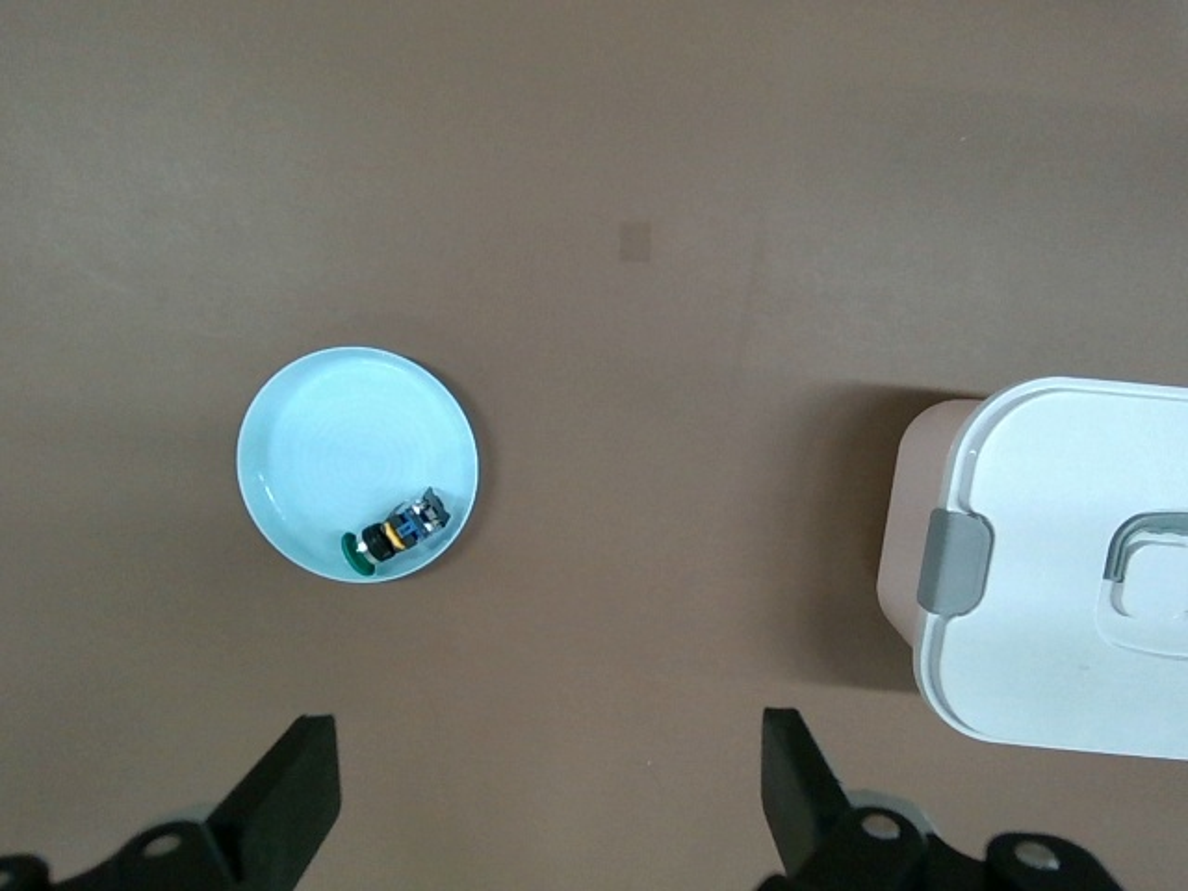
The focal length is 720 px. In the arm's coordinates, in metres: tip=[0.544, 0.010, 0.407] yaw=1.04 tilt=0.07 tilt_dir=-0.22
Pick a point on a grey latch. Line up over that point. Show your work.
Grey latch: at (958, 542)
Spot straight below the gripper: (575, 449)
Gap right in the picture ≈ 0.231 m
Gap up in the picture ≈ -0.037 m
Picture right, in the arm's axes = (cos(yaw), sin(yaw)) = (cos(1.04), sin(1.04)) = (0.506, 0.862)
Picture up, in the arm's axes = (-sin(yaw), cos(yaw)) = (-0.862, 0.506)
Move = gap right * picture right + gap up * picture up = 0.231 * (0.506, 0.862) + (-0.037) * (-0.862, 0.506) = (0.149, 0.180) m
Goal = tip + move = (0.544, 0.010) + (0.149, 0.180) = (0.693, 0.190) m
Distance to move = sqrt(0.149^2 + 0.180^2) = 0.234 m
Lined up already (within 0.02 m)? 0.234 >= 0.02, so no
